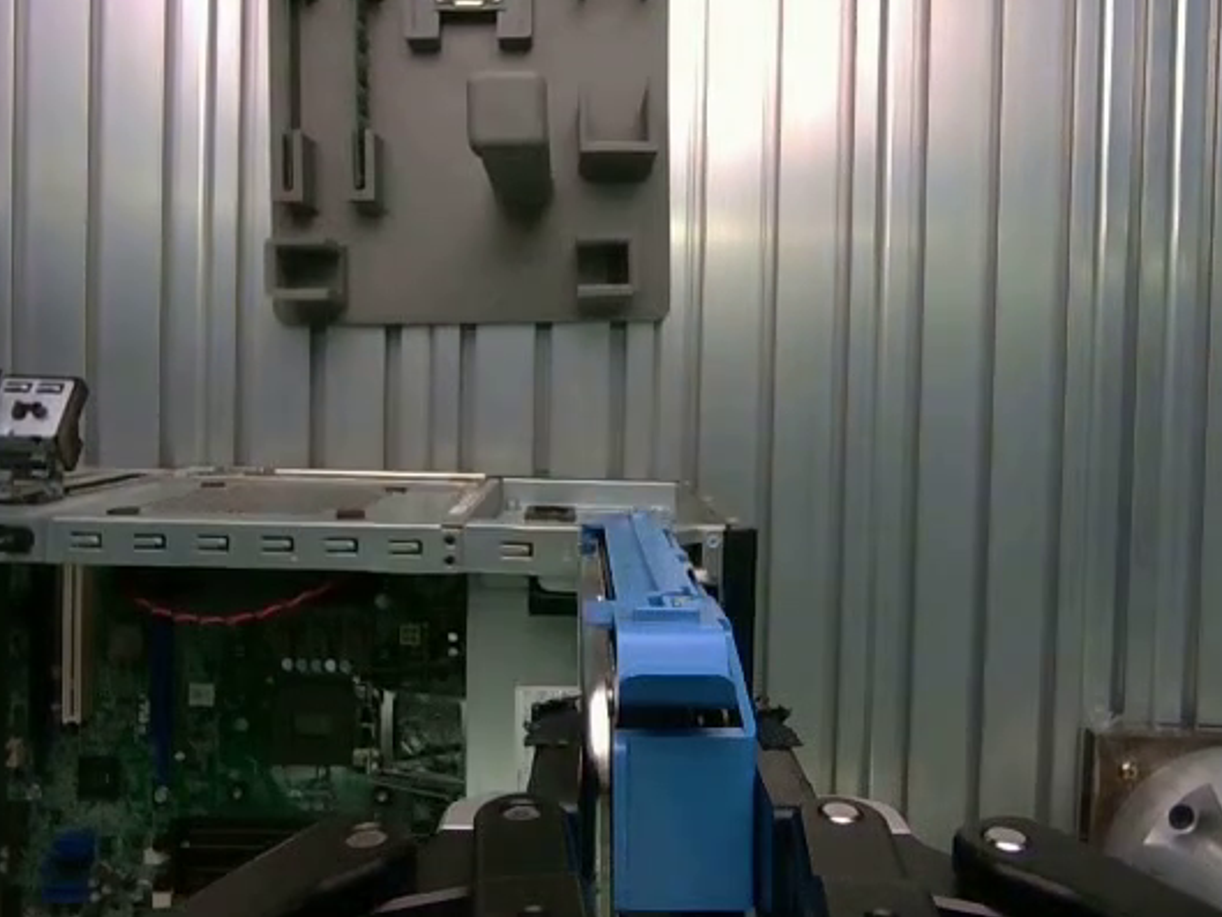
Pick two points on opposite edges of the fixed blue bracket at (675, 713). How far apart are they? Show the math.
Real span ≈ 2.0 cm
Edge pixels: (614, 720), (752, 706)
Apparent span = sqrt((752 - 614)^2 + (720 - 706)^2) = 139 px
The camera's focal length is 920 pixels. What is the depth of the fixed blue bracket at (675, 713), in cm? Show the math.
Depth = focal length * real span / apparent span = 920 * 2.0 / 139 = 13.2 cm
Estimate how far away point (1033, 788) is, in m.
0.49
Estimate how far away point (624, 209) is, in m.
0.48
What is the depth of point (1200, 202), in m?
0.49
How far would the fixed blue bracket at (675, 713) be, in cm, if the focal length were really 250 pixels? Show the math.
Depth = focal length * real span / apparent span = 250 * 2.0 / 139 = 3.6 cm
